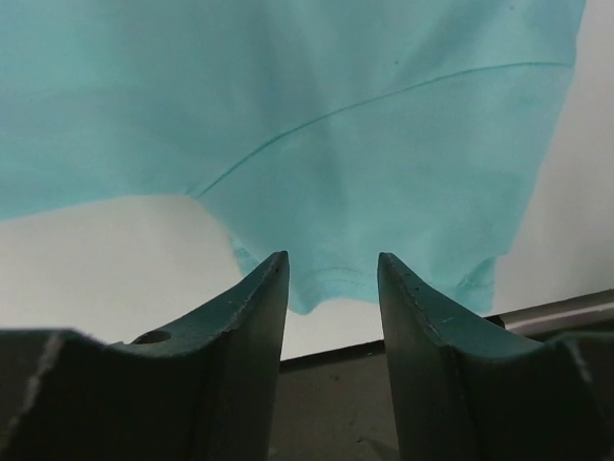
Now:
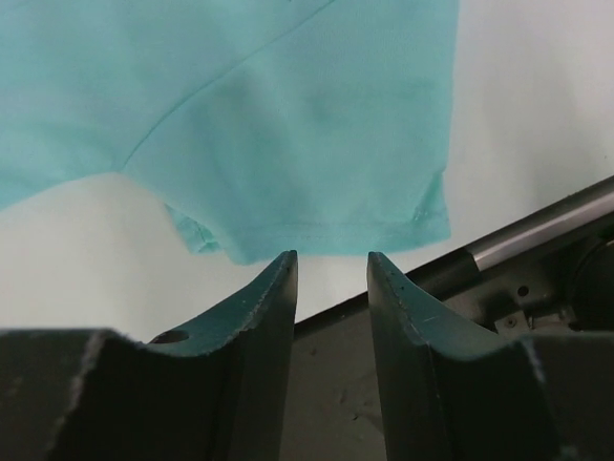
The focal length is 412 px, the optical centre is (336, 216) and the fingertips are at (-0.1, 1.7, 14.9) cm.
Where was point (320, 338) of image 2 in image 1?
[344, 368]
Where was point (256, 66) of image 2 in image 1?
[342, 123]
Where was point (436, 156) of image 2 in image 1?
[500, 241]
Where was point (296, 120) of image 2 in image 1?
[368, 180]
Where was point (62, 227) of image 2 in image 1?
[127, 235]
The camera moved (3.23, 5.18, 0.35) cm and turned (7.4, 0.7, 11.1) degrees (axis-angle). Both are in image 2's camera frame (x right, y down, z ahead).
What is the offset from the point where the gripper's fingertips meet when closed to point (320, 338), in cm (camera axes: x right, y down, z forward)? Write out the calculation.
In image 1: (344, 368)
Lens distortion: small
Corrected for the turn = (344, 368) rotated by (-7.4, -0.7, -11.1) degrees = (375, 427)
Shift in y = 427 - 338 = 89 px
Pixels from centre = 427 - 216 = 211 px
Depth = (focal length · move down - pixels from centre · move ahead) / shift = (412 · 5.18 - 211 · 0.35) / 89 = (2134.16 - 73.85) / 89 = 2060.31 / 89 = 23.1 cm
Right of the camera = (x - centre x) · depth / focal length = (320 - 336) · 23.1 / 412 = -0.9 cm
Down from the camera = (y - centre y) · depth / focal length = (338 - 216) · 23.1 / 412 = 6.8 cm
Offset = (right, down, depth) - fingertips = (-0.9, 6.8, 23.1) - (-0.1, 1.7, 14.9) = (-0.8, 5.1, 8.2) cm
Between the fingers? no
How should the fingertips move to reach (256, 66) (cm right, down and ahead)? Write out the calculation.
In image 1: (342, 123)
Lens distortion: small
Corrected for the turn = (342, 123) rotated by (-7.4, -0.7, -11.1) degrees = (324, 178)
Shift in y = 178 - 66 = 112 px
Pixels from centre = 178 - 216 = -38 px
Depth = (focal length · move down - pixels from centre · move ahead) / shift = (412 · 5.18 - (-38) · 0.35) / 112 = (2134.16 - (-13.3)) / 112 = 2147.46 / 112 = 19.2 cm
Right of the camera = (x - centre x) · depth / focal length = (256 - 336) · 19.2 / 412 = -3.7 cm
Down from the camera = (y - centre y) · depth / focal length = (66 - 216) · 19.2 / 412 = -7.0 cm
Offset = (right, down, depth) - fingertips = (-3.7, -7.0, 19.2) - (-0.1, 1.7, 14.9) = (-3.6, -8.7, 4.3) cm
Between the fingers? no
